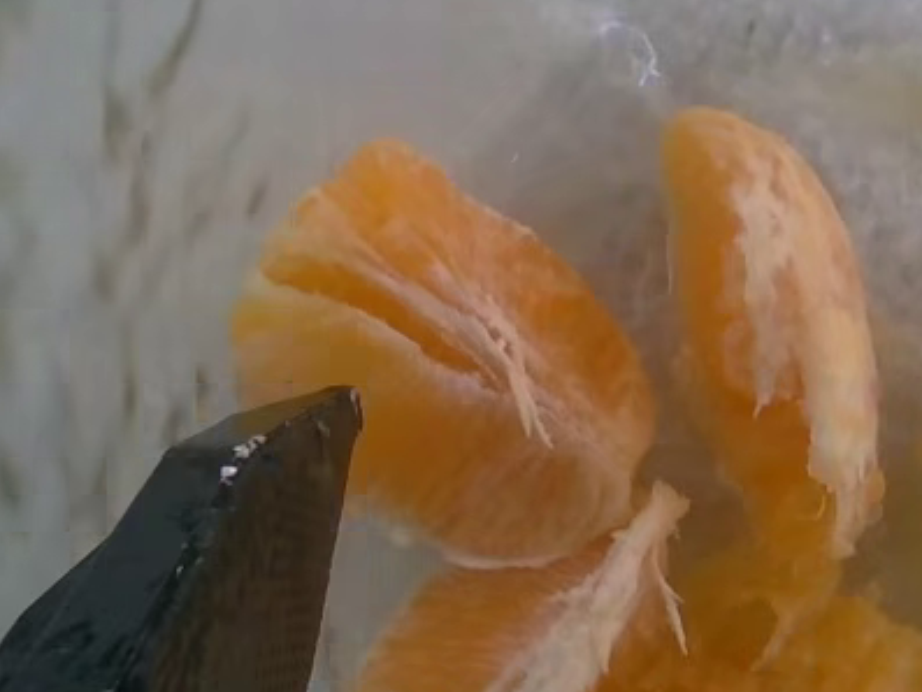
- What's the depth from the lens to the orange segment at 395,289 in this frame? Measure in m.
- 0.101 m
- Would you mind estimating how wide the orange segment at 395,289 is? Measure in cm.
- 5.1 cm
